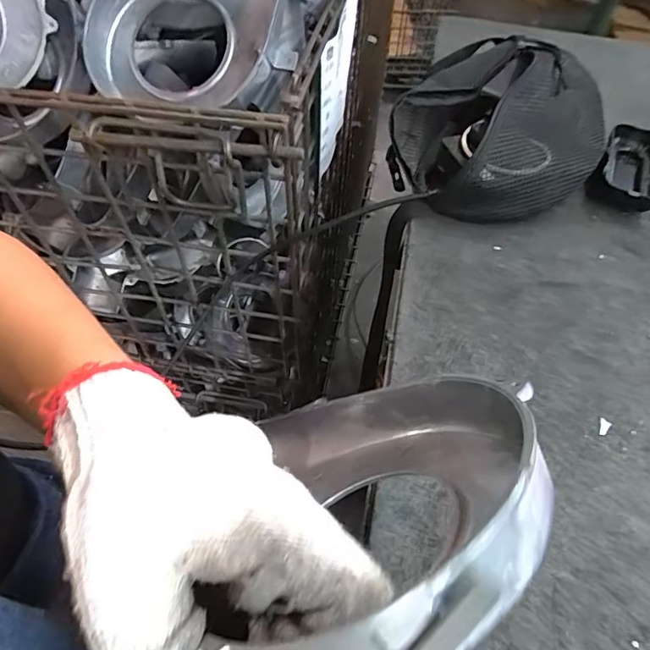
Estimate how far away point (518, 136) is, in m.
0.435
